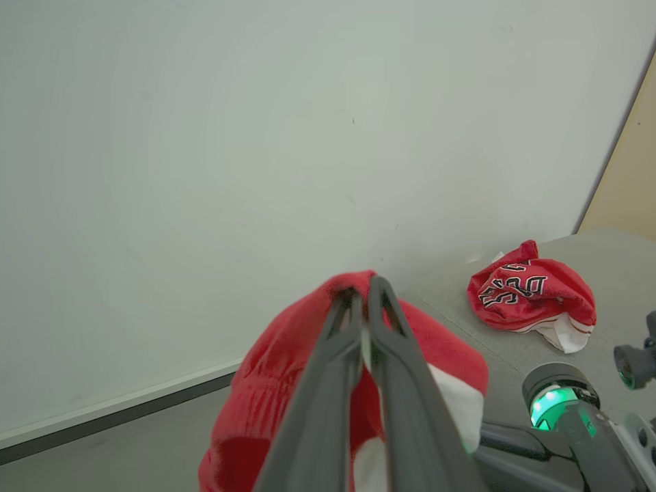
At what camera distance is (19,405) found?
56.9 centimetres

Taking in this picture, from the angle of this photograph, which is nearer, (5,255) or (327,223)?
(5,255)

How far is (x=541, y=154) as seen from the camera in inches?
43.59

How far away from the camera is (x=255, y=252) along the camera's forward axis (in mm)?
692

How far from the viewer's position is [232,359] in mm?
771

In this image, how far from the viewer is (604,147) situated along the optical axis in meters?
1.338

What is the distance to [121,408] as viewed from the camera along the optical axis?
0.659 meters

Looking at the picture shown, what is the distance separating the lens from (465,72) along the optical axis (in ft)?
2.553

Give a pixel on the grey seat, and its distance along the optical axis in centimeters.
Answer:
(644, 273), 65.4 centimeters

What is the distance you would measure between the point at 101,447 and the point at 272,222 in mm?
545

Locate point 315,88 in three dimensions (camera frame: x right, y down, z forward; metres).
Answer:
(-0.022, -0.285, 0.618)

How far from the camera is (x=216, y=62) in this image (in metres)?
0.524

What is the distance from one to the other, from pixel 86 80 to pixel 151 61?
8.5 cm

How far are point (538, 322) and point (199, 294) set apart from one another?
0.605 m

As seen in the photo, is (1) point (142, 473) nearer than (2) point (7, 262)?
No

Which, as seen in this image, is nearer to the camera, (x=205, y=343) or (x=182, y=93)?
(x=182, y=93)

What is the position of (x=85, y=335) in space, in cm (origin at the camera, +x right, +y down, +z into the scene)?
(-41.5, 15.4, 58.4)

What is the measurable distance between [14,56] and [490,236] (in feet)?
4.023

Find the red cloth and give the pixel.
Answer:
[274,368]
